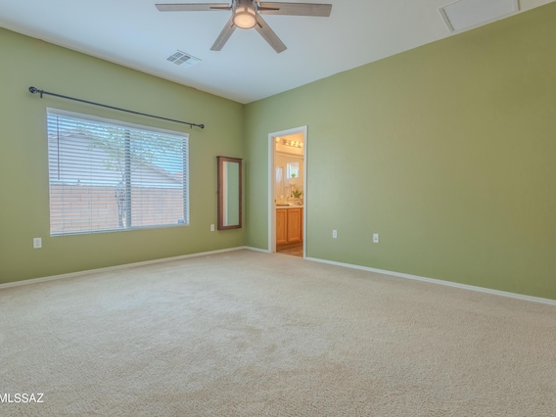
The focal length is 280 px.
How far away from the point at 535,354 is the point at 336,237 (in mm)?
2632

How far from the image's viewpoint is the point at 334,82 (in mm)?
4243

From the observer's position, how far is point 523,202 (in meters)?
2.86

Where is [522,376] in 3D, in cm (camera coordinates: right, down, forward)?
(140, 96, 161)

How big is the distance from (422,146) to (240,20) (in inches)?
100

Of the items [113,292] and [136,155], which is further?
[136,155]

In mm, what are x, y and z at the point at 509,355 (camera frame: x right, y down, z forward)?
(1499, 955, 1824)

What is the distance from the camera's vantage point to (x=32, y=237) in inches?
125

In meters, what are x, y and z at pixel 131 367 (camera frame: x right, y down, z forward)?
(-0.87, 0.95, 1.63)

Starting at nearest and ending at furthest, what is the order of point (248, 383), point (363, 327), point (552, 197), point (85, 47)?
point (248, 383) → point (363, 327) → point (552, 197) → point (85, 47)

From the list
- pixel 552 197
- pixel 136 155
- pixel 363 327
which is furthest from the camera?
pixel 136 155

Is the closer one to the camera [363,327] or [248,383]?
[248,383]

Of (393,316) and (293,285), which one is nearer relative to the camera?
(393,316)

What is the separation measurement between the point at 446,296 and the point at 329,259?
1.75 meters

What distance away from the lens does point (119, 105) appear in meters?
3.87

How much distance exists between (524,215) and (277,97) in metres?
3.92

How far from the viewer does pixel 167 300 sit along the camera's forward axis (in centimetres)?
272

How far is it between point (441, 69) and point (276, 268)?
3264mm

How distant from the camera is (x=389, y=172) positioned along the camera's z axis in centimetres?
375

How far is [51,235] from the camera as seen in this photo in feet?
10.9

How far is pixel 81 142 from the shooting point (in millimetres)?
3547

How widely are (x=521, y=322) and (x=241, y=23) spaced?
3364 mm

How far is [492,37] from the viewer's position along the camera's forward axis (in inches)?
117
